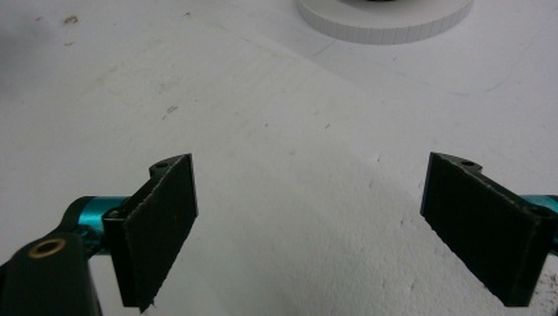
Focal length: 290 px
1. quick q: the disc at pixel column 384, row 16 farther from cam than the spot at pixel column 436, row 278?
yes
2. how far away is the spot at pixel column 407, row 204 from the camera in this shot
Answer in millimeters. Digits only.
163
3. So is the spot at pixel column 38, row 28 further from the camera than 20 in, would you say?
no
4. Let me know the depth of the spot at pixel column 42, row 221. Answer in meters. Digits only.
0.188
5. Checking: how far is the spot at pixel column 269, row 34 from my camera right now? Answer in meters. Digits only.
0.271
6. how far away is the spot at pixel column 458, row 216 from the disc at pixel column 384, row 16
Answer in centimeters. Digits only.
21.4
